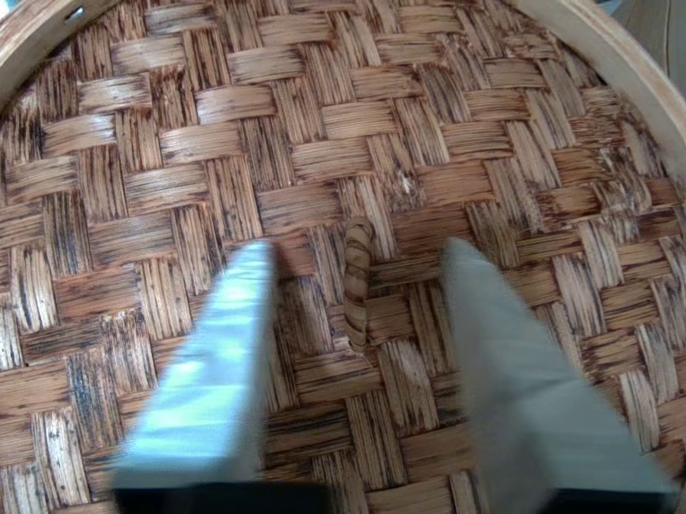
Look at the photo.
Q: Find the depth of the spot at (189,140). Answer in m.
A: 0.134 m.
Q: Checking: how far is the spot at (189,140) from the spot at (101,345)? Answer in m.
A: 0.063 m.
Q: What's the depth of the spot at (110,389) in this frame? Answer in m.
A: 0.121 m.
